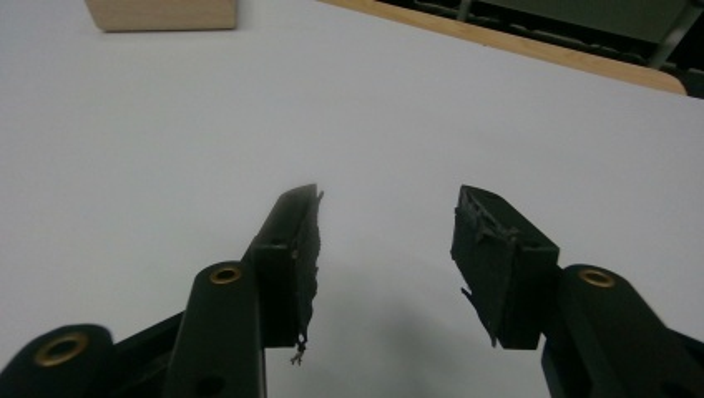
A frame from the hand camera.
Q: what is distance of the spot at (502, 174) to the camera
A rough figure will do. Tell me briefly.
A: 9 inches.
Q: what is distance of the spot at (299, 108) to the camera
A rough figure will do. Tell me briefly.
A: 11 inches.
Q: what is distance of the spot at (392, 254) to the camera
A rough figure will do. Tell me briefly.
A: 7 inches.
